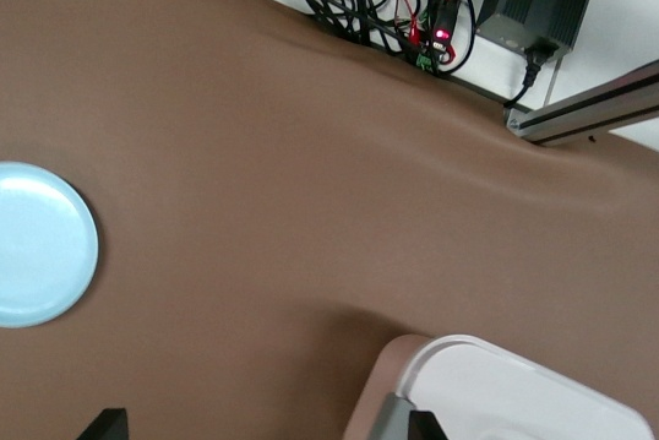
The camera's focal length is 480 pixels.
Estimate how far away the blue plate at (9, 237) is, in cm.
55.0
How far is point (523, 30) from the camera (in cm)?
60.9
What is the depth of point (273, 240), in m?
0.603
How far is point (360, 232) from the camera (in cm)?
62.2
